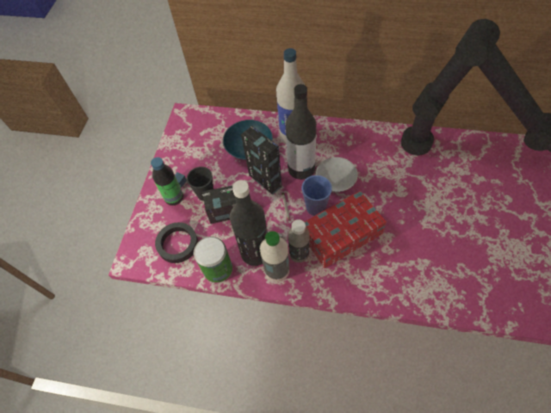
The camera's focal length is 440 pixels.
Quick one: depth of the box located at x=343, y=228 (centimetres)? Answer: around 104.1 cm
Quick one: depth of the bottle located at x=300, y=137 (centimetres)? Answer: around 104.5 cm
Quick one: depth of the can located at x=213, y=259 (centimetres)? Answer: around 97.4 cm
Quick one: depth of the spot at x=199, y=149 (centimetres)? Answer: around 127.5 cm
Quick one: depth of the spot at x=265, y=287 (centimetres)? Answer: around 104.9 cm
